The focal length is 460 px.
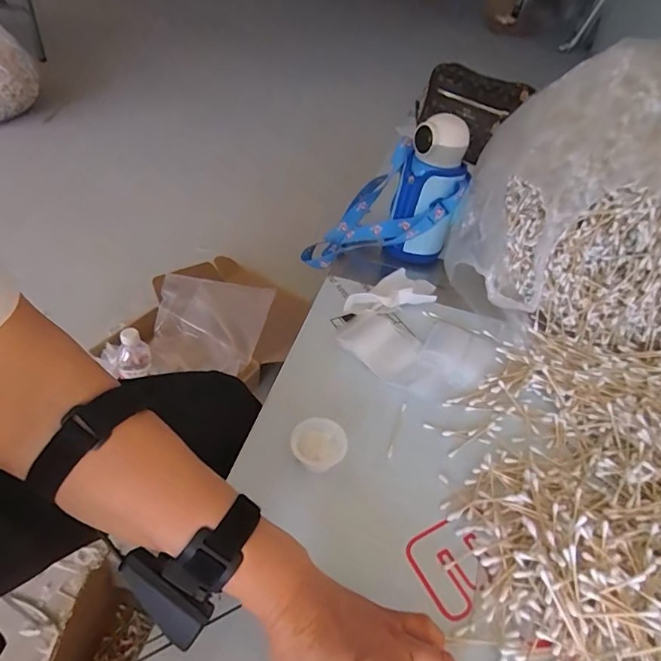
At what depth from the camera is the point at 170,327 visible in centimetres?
111.6

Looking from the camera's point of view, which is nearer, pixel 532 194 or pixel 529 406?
pixel 529 406

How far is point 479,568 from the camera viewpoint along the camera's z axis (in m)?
0.400

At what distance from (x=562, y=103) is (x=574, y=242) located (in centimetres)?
18.5

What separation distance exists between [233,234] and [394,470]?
1.306 metres

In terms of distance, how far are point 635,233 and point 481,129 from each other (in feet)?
1.716

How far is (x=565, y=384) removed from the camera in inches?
21.82

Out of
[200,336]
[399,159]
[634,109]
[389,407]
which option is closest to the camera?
[389,407]

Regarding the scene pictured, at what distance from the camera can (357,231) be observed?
740 millimetres

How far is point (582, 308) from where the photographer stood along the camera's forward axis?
591 millimetres

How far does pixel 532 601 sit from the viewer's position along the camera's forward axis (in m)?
0.372

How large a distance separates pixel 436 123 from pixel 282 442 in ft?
1.467

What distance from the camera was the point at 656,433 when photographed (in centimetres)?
47.4

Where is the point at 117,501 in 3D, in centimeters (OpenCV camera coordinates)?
(-13.0, 10.5, 28.1)

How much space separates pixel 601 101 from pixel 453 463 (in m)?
0.489

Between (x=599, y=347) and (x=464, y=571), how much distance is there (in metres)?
0.360

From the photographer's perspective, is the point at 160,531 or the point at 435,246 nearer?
the point at 160,531

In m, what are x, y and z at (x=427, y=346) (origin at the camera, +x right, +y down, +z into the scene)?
(0.123, 0.020, 0.587)

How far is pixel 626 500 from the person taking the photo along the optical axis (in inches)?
17.68

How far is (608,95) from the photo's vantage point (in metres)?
0.561

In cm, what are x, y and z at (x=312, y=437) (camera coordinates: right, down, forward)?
(-1.7, 10.5, 45.2)

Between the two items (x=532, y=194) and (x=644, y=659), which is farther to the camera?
(x=532, y=194)

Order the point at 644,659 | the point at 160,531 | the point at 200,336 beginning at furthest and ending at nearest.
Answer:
the point at 200,336
the point at 644,659
the point at 160,531
